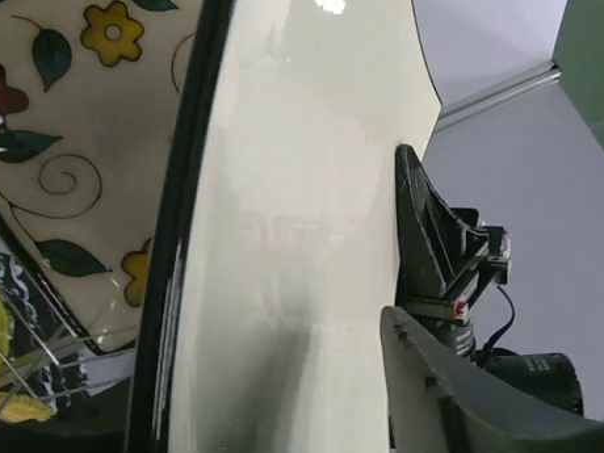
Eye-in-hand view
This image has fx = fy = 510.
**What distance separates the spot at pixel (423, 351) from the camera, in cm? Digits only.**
10.3

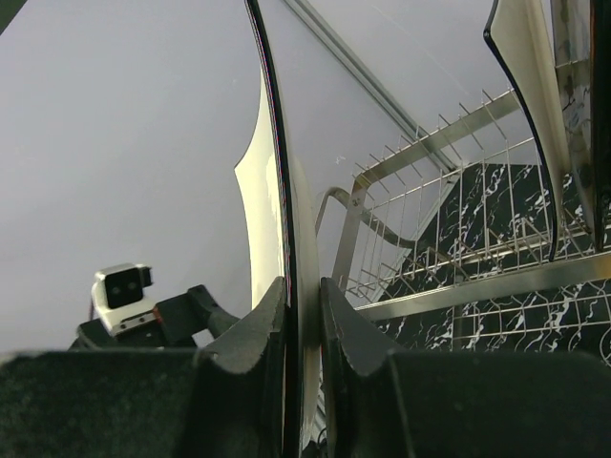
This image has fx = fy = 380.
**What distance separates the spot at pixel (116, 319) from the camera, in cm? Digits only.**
39.0

